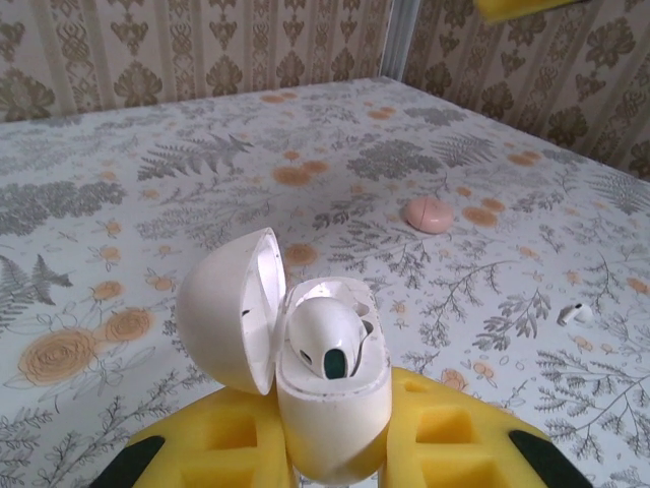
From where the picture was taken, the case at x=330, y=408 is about 2.4 in away.
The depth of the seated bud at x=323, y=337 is 2.5 in.
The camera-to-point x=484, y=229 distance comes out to 16.9 in.
